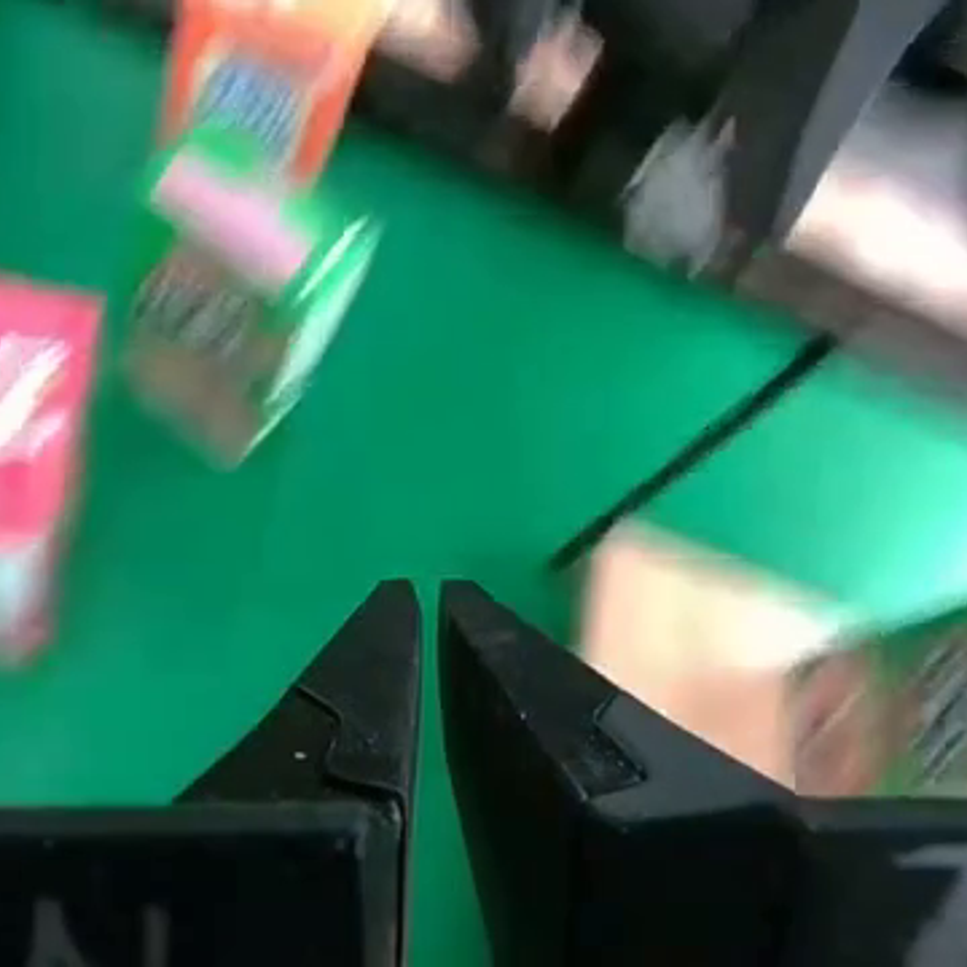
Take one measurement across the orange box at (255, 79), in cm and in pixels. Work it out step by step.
Actual span ≈ 7.4 cm
Edges: (171, 68), (350, 92)
Apparent span = √((350 − 171)² + (92 − 68)²) = 181 px
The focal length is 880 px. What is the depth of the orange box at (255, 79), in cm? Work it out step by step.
Depth = focal length × actual span / apparent span = 880 × 7.4 / 181 = 36.0 cm
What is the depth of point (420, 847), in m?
0.331
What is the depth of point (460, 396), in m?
0.435
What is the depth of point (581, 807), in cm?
6.0
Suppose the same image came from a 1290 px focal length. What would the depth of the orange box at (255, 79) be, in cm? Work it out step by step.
Depth = focal length × actual span / apparent span = 1290 × 7.4 / 181 = 52.7 cm
